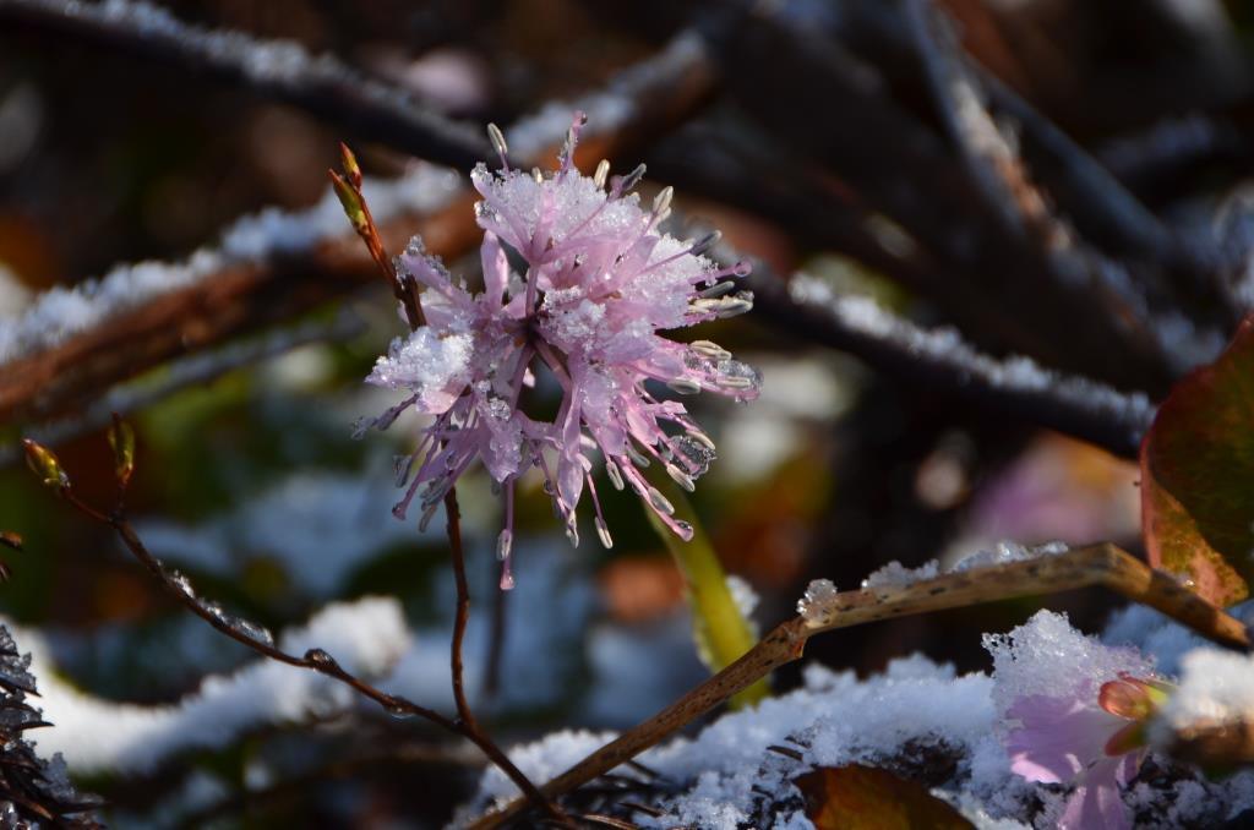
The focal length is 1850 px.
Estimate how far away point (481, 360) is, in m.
0.173
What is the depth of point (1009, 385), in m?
0.233
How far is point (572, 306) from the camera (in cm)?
17.4
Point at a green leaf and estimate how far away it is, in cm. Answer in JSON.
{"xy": [708, 593], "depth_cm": 20.7}
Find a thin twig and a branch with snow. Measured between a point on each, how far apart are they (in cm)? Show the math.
Thin twig: pixel (290, 659), depth ≈ 17.2 cm
Branch with snow: pixel (957, 361), depth ≈ 23.5 cm
Offset across the image ≈ 7.9 cm
Depth offset = 23.5 - 17.2 = 6.3 cm
Distance = √(offset across the image² + depth offset²) = √(7.9² + 6.3²) = 10.1 cm
